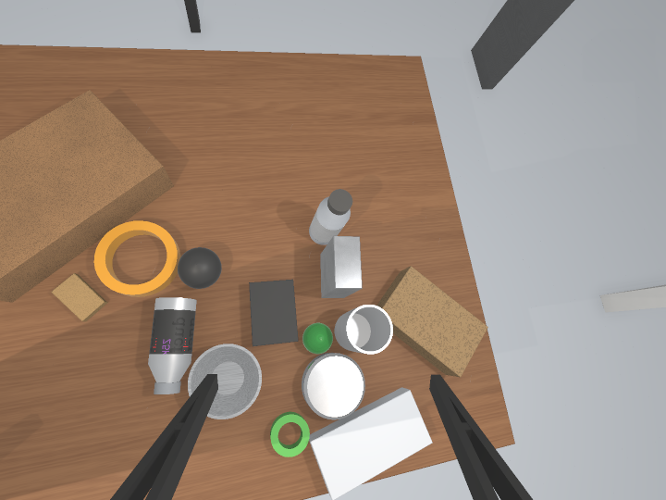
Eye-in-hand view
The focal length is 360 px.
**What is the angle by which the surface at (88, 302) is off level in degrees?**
0°

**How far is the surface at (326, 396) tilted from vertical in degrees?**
90°

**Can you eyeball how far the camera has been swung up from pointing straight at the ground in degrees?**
19°

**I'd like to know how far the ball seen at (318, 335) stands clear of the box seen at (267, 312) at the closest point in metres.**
0.007 m

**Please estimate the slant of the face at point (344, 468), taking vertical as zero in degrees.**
90°

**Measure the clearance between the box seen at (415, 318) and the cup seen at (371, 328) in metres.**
0.006 m

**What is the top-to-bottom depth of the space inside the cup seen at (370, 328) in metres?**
0.080 m

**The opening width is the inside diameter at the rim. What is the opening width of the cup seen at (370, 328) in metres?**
0.056 m

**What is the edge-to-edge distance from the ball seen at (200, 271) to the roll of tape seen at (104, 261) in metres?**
0.005 m

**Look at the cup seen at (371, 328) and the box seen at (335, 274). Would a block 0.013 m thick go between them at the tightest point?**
yes

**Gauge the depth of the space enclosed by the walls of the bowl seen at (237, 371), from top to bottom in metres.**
0.036 m

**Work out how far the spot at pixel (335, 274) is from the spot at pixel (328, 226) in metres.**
0.069 m

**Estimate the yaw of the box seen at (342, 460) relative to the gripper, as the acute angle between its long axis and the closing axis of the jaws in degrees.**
23°

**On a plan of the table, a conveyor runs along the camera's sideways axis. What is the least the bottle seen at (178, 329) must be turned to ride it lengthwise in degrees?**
90°

